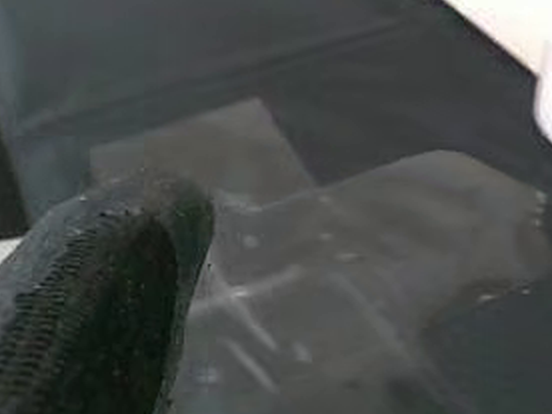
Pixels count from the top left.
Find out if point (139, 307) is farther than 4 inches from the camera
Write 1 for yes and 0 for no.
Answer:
0
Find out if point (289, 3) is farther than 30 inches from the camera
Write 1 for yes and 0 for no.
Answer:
0
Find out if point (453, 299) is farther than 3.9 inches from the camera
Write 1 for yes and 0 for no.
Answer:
1
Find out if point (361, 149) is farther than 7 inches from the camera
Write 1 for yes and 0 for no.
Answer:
1
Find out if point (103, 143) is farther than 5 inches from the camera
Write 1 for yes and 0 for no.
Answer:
1
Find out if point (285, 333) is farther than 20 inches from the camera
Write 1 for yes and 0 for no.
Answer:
0
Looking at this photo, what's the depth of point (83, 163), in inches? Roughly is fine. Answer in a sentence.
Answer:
Its depth is about 11 inches.
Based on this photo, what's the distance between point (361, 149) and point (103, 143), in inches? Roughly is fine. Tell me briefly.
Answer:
approx 3 inches
